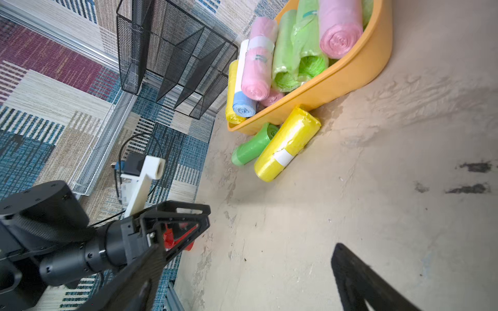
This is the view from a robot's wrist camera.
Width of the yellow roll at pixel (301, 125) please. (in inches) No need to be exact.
About 2 inches
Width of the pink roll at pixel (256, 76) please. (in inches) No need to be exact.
About 2 inches
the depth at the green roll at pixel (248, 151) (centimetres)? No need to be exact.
About 41 centimetres
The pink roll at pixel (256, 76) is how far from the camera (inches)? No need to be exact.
About 11 inches
